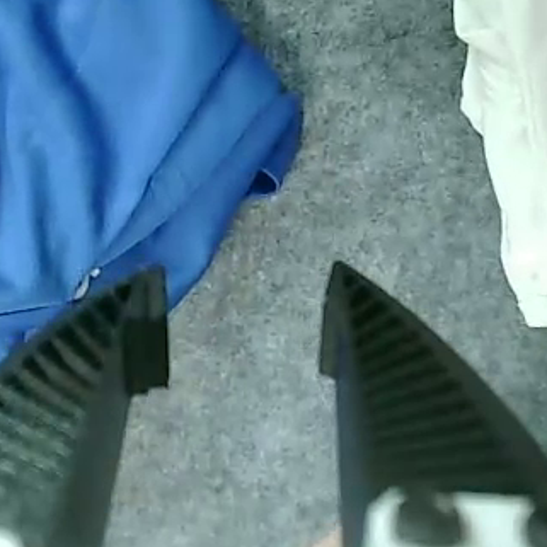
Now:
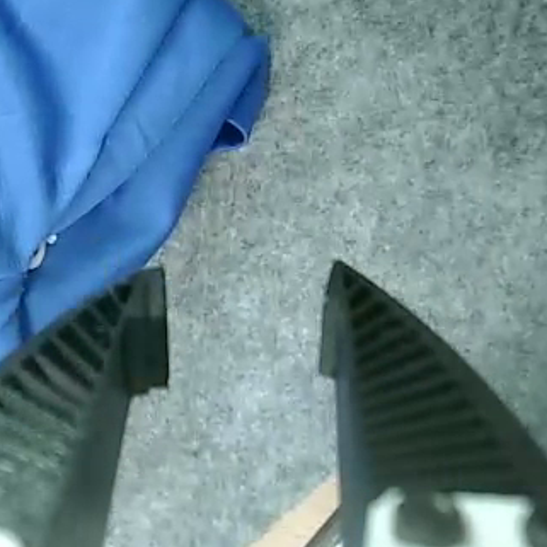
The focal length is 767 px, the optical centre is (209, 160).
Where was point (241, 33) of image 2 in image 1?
[276, 89]
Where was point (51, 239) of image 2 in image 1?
[95, 272]
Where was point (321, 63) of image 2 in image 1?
[349, 121]
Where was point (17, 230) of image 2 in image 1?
[65, 262]
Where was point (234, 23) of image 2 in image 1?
[271, 80]
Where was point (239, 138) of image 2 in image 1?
[271, 187]
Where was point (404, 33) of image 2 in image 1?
[428, 95]
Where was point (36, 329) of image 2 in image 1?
hidden
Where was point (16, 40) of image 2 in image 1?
[72, 89]
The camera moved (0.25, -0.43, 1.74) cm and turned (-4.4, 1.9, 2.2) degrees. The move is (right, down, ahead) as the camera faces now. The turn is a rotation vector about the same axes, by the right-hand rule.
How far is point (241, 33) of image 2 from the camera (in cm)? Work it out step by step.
Same point in image 1: (276, 89)
Lens distortion: small
Without the rotation = (276, 89) rotated by (4.4, -1.9, -2.2) degrees = (247, 27)
Parallax in x = 247 - 241 = 6 px, too small to triangulate
Depth: about 20.6 cm
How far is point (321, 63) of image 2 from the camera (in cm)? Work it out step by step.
Same point in image 1: (349, 121)
Lens distortion: small
Without the rotation = (349, 121) rotated by (4.4, -1.9, -2.2) degrees = (321, 57)
Parallax in y = 57 - 63 = -6 px, too small to triangulate
Depth: about 22.8 cm
